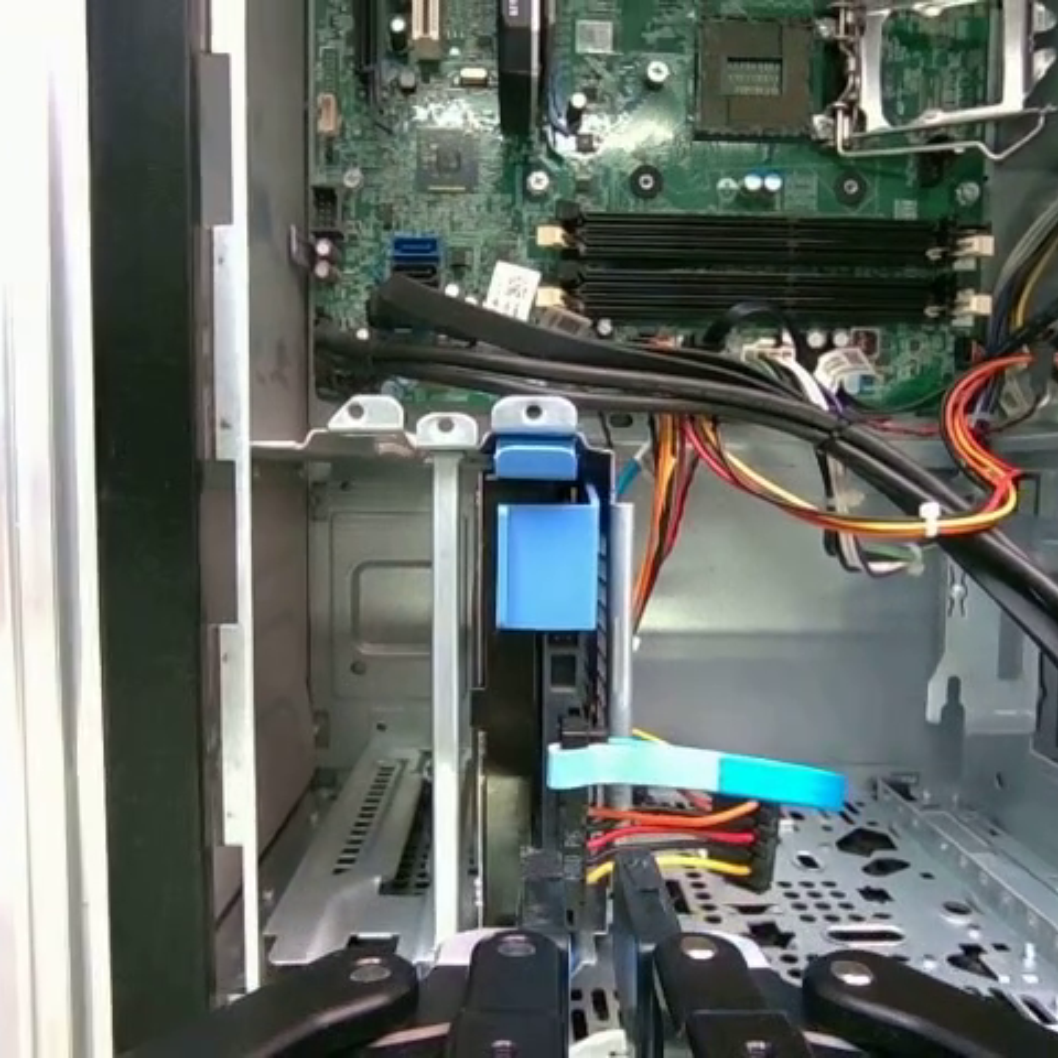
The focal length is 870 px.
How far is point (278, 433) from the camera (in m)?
0.277
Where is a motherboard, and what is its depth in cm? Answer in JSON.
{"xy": [631, 153], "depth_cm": 31.3}
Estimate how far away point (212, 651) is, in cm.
16.8
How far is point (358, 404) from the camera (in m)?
0.178
